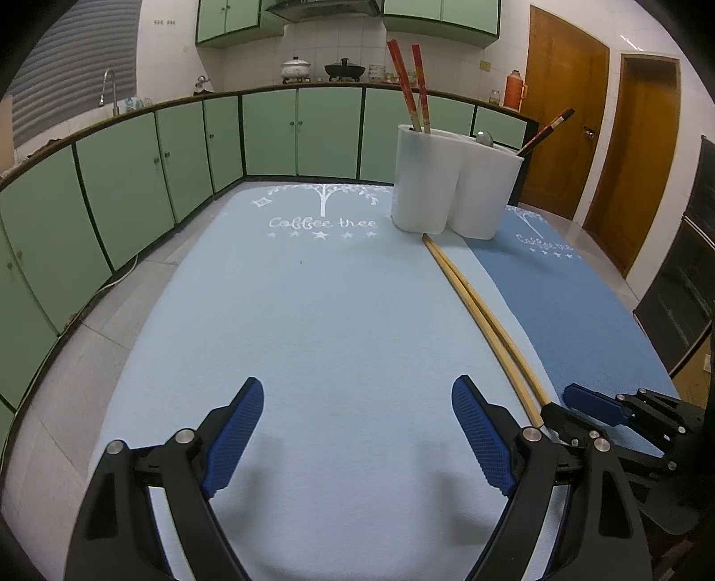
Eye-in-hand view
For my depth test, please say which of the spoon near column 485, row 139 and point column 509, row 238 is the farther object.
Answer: Point column 509, row 238 is deeper.
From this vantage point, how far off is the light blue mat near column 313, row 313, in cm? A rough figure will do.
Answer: It's roughly 21cm from the lens.
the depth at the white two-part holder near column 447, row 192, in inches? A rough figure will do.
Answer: Approximately 11in.
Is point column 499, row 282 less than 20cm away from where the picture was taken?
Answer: No.
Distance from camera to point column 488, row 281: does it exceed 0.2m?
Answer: Yes.
